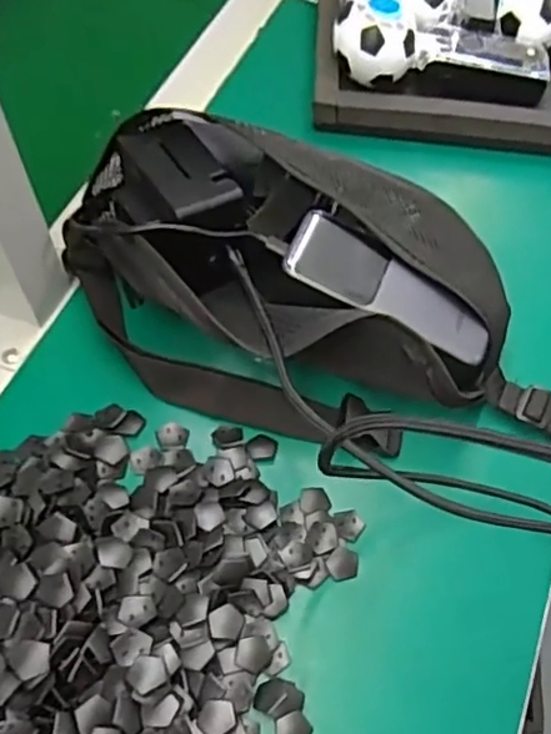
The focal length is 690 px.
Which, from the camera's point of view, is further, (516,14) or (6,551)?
(516,14)

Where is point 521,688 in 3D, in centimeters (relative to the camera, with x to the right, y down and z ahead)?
(13.4, 17.5, 34.0)

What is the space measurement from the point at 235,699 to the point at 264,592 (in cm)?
5.7

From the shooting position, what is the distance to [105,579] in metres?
0.362

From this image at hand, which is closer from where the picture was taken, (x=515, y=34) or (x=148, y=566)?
(x=148, y=566)

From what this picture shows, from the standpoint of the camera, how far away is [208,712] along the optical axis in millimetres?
330

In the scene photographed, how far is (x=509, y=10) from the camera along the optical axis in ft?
2.010

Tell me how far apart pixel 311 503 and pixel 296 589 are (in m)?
0.054

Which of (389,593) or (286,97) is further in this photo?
(286,97)

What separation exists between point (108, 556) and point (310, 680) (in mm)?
126

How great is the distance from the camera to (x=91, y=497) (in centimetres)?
39.5

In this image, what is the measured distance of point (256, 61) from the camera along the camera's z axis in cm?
64.0

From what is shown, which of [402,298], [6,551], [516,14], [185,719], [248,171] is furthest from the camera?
[516,14]

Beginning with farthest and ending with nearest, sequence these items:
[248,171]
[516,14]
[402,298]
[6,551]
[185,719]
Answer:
[516,14] → [248,171] → [402,298] → [6,551] → [185,719]

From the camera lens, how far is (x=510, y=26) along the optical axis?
61.5cm

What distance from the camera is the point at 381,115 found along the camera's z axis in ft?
1.891

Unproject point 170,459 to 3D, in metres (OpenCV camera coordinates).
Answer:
(-0.059, 0.058, 0.417)

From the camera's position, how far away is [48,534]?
37.7cm

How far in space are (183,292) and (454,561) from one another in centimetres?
21.5

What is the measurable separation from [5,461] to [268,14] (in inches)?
18.42

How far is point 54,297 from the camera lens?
47.0 centimetres

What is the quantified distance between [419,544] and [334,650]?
3.08 inches

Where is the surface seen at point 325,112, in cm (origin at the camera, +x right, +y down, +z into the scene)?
(4.4, -19.1, 58.3)
